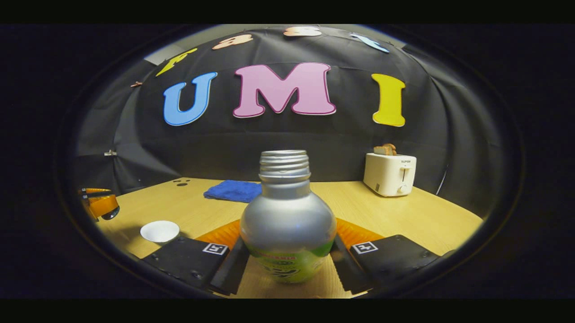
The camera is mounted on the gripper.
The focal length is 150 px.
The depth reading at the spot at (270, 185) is 8.6 cm.
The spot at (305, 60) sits 40.8 cm from the camera.
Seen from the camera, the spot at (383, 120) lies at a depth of 47.2 cm.
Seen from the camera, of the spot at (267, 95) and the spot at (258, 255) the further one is the spot at (267, 95).
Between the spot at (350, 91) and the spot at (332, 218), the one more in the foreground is the spot at (332, 218).
